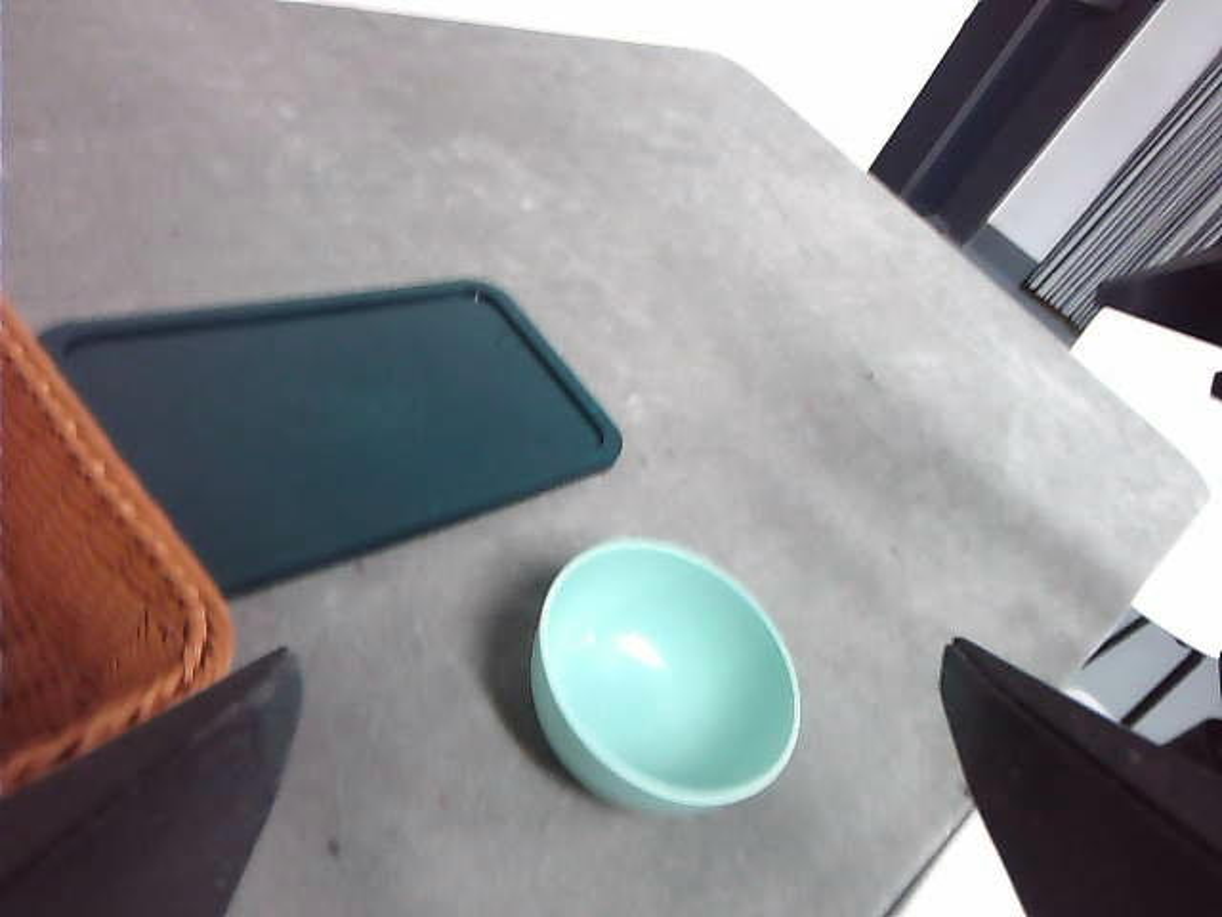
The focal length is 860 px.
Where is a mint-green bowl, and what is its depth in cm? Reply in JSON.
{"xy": [667, 673], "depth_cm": 41.4}
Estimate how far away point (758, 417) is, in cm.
60.0
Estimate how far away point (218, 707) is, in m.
0.102
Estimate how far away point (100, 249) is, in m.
0.450
